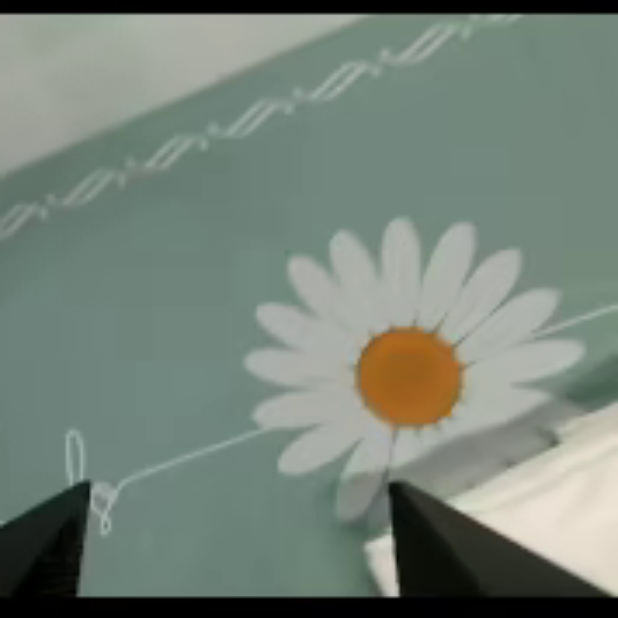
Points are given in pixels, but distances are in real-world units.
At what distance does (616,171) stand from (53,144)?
22.2cm

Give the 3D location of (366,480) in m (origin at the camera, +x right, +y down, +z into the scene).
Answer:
(0.022, 0.067, 0.308)

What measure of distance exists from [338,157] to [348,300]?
0.186ft

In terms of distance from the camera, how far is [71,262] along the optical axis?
0.326 meters

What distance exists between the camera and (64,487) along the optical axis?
0.322 m

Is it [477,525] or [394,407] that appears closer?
[477,525]

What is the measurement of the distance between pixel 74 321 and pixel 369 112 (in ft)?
0.479

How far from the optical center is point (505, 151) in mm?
314

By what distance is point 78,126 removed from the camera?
331 mm

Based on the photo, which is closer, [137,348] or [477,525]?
[477,525]

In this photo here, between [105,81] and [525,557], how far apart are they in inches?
10.28

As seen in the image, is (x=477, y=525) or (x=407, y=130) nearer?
(x=477, y=525)

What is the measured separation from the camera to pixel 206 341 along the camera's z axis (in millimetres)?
319

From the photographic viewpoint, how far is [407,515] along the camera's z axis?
0.593ft

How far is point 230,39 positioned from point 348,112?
5.8 cm

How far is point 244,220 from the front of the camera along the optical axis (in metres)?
0.320

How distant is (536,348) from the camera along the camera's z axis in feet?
1.006

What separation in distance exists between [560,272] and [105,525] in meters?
0.206

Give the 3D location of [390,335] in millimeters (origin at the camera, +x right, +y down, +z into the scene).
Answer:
(31, 10, 311)

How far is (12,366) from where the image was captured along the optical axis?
0.326 meters

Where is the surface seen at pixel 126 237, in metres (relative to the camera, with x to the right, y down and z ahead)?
(-0.075, -0.029, 0.324)
